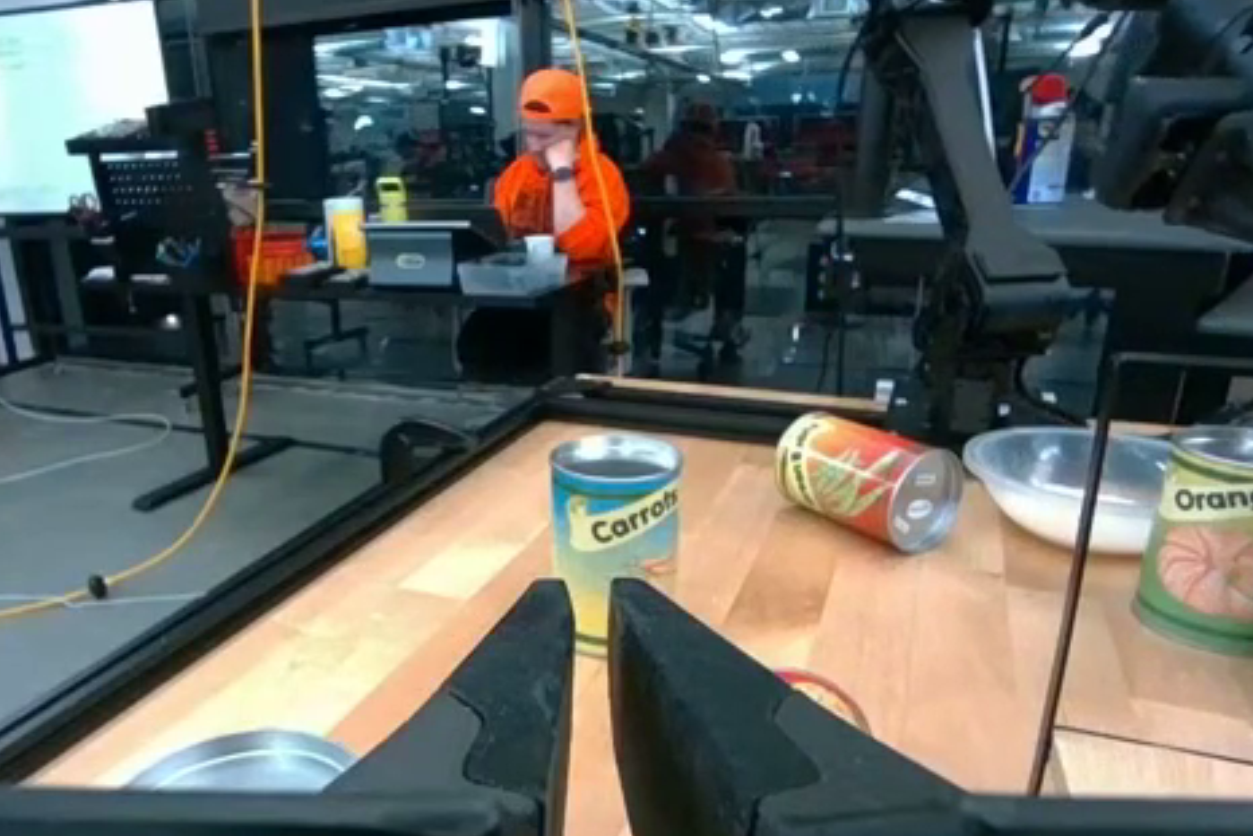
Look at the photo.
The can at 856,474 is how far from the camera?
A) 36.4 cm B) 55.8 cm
B

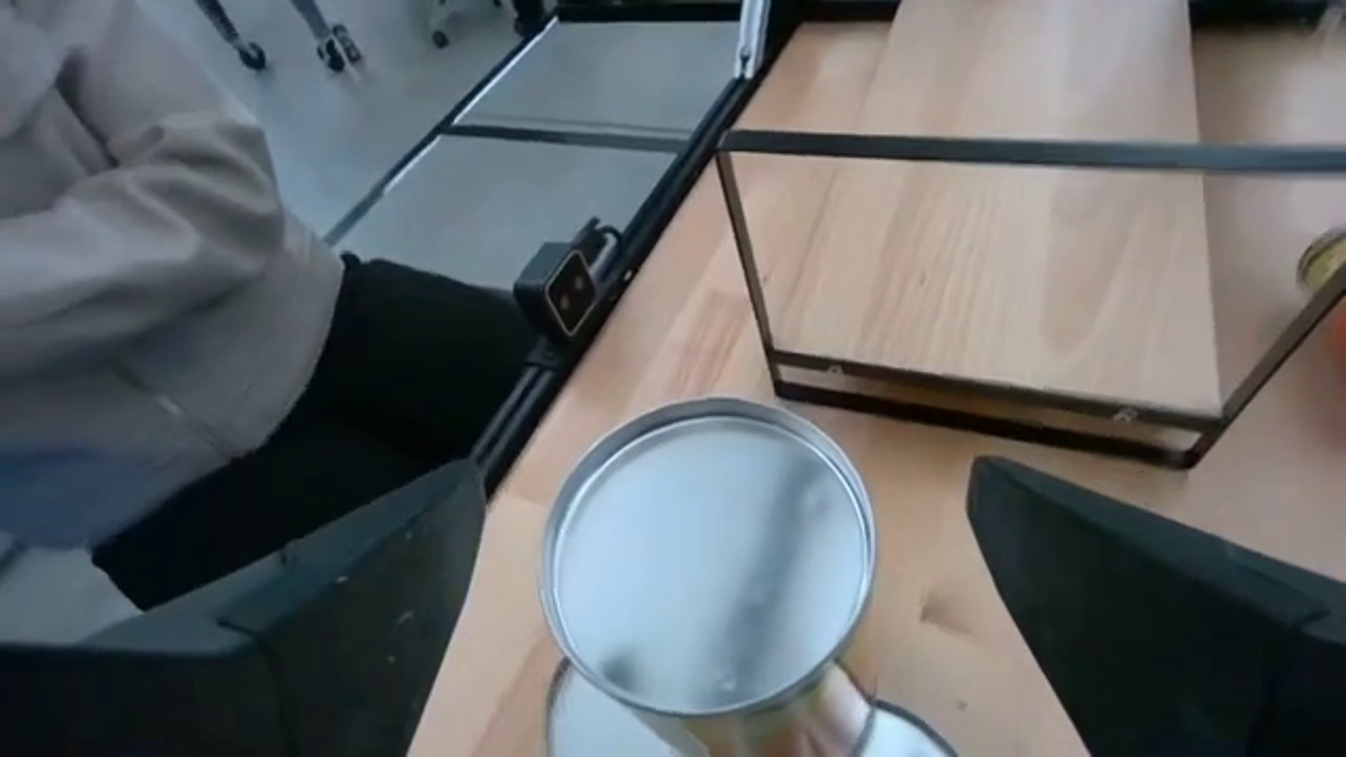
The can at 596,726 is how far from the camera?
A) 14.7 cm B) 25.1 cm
B

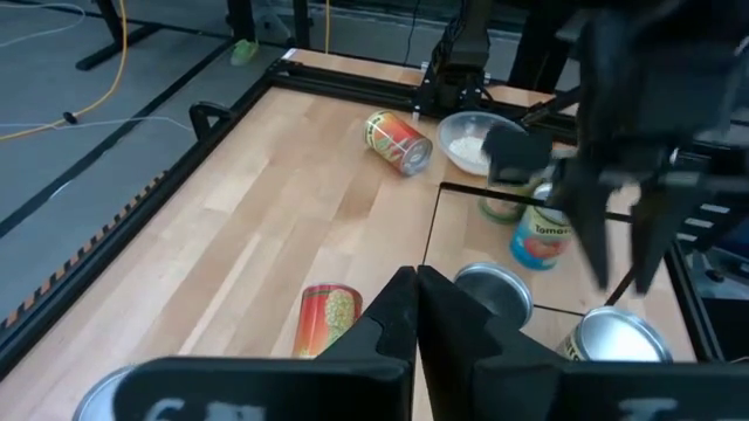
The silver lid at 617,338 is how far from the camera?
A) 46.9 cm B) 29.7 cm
B

